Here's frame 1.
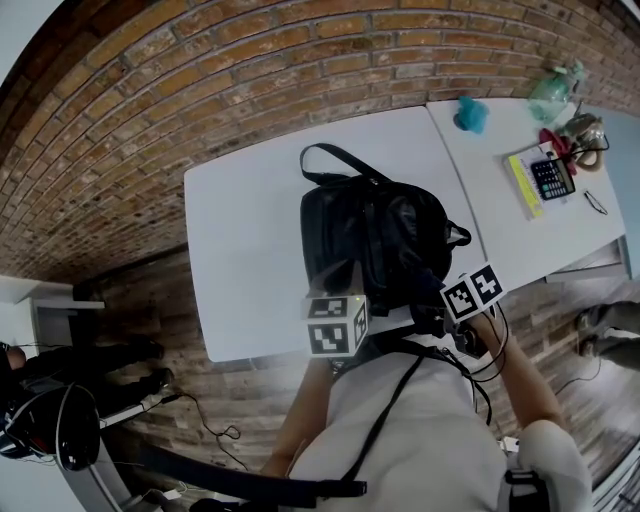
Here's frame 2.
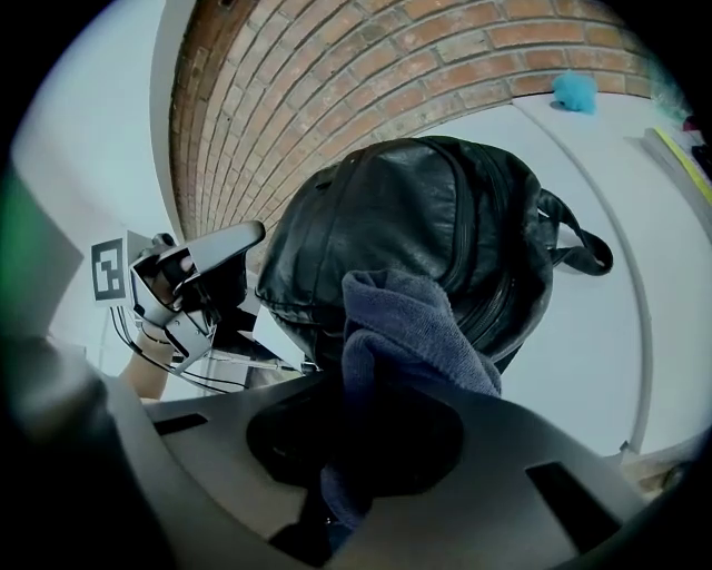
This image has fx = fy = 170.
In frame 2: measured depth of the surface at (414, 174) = 14.9cm
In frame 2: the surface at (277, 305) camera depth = 19.5cm
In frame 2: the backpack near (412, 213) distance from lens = 13.8cm
